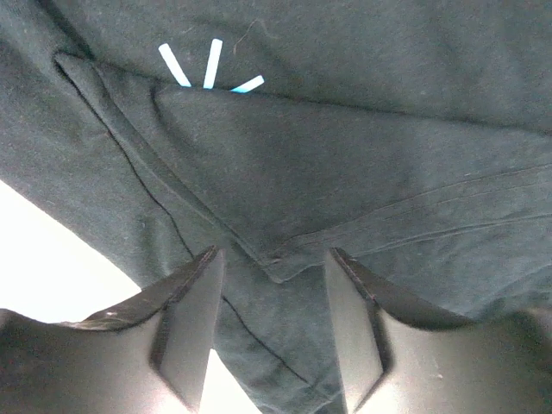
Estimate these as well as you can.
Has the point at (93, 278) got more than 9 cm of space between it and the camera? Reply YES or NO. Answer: YES
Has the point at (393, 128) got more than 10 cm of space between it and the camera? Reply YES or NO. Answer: YES
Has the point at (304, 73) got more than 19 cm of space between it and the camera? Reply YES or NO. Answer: NO
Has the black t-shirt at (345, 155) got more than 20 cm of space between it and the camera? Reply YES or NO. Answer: NO
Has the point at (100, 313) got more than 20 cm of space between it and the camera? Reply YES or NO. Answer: NO
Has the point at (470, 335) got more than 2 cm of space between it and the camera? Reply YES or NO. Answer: YES
